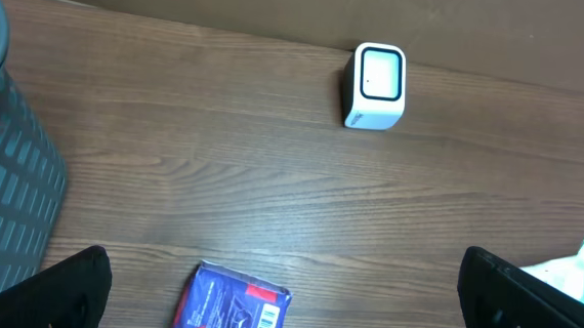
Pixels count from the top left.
[INFO] the grey slatted basket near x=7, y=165 distance along gripper axis: 17.8 cm
[INFO] sideways alignment to the grey slatted basket: 23.6 cm left
